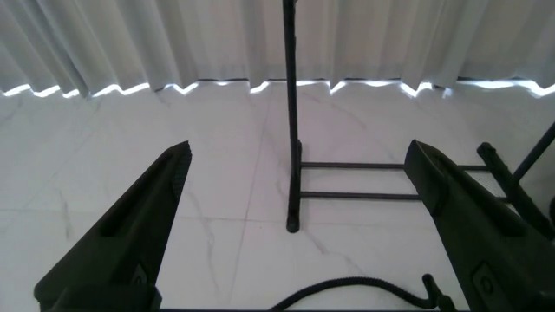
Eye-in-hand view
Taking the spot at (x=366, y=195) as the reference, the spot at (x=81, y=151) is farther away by 0.25m.
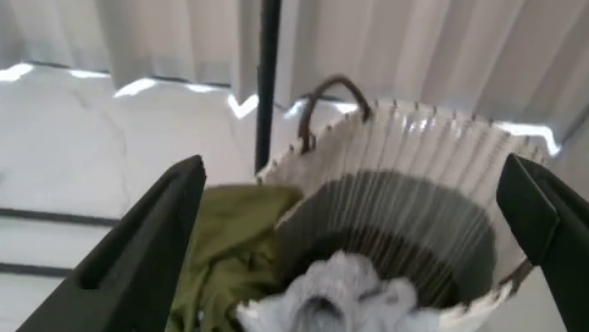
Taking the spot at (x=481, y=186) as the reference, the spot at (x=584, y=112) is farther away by 0.52m.
